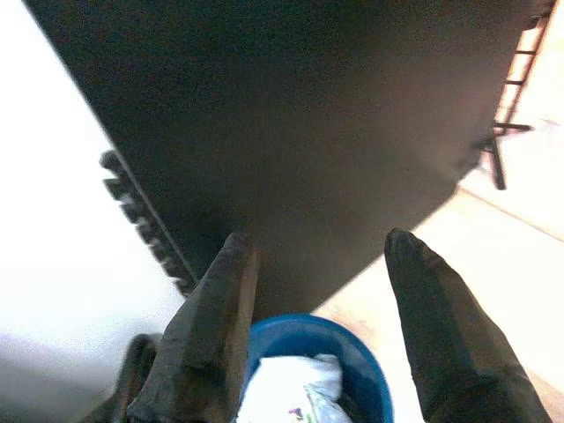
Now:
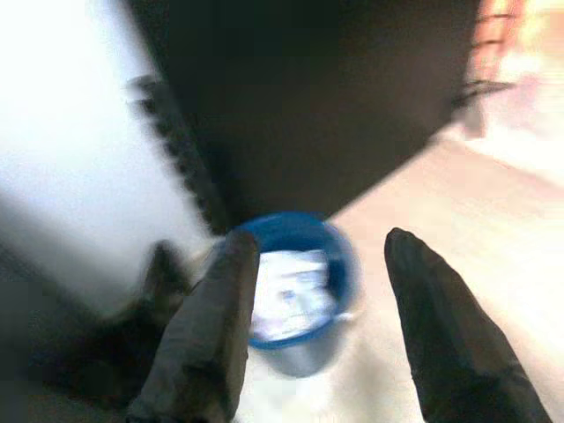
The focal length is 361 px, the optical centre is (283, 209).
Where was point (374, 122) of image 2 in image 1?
[393, 180]
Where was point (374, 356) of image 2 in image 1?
out of view
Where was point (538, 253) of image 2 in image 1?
out of view
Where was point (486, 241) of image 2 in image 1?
[515, 316]
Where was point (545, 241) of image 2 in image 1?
out of view
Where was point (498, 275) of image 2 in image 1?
[533, 359]
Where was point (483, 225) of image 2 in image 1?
[510, 296]
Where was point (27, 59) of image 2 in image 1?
out of view
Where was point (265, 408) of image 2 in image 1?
out of view
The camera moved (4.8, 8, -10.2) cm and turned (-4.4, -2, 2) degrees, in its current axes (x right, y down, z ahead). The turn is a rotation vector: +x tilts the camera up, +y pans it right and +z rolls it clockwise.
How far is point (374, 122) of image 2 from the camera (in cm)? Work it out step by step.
Match in image 1: (393, 180)
Lens distortion: small
Without the rotation = (393, 180) rotated by (4.4, 2, -2) degrees = (406, 147)
Disparity in x = 406 - 374 = 32 px
Pixels from centre = 406 - 283 = 123 px
Depth = (focal length * move right - pixels from centre * move ahead) / disparity = (361 * 4.8 - 123 * (-10.2)) / 32 = (1732.8 - (-1254.6)) / 32 = 2987.4 / 32 = 93.4 cm
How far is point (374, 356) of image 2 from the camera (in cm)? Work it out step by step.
Match in image 1: out of view, so can't triangulate
Estimated depth: about 80.7 cm
